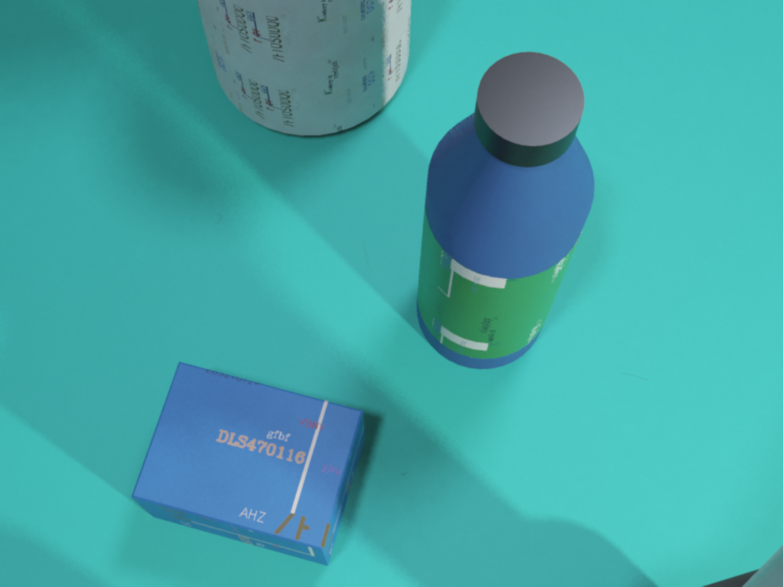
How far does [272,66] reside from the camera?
452 millimetres

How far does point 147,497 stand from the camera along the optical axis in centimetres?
40.8

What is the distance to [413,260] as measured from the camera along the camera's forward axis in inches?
19.24

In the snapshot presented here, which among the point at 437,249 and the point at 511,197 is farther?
the point at 437,249

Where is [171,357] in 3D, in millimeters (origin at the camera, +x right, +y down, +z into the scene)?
(-91, 26, 473)

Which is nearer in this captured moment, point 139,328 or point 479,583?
point 479,583

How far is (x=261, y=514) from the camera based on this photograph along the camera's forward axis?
0.406 metres

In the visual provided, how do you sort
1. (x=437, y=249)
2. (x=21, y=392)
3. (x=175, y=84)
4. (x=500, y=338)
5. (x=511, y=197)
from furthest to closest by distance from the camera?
(x=175, y=84), (x=21, y=392), (x=500, y=338), (x=437, y=249), (x=511, y=197)

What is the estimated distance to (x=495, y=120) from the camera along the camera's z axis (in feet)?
1.038

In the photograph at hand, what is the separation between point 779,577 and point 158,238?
0.336 metres

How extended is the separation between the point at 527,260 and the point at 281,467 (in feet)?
0.399

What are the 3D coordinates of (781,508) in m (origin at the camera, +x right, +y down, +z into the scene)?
(0.154, 0.085, 0.453)

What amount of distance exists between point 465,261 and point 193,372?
0.384 ft

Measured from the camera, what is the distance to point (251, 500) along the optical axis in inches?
16.05

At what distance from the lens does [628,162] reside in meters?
0.506

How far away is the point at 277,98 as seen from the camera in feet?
1.560

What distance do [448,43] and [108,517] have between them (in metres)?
0.257
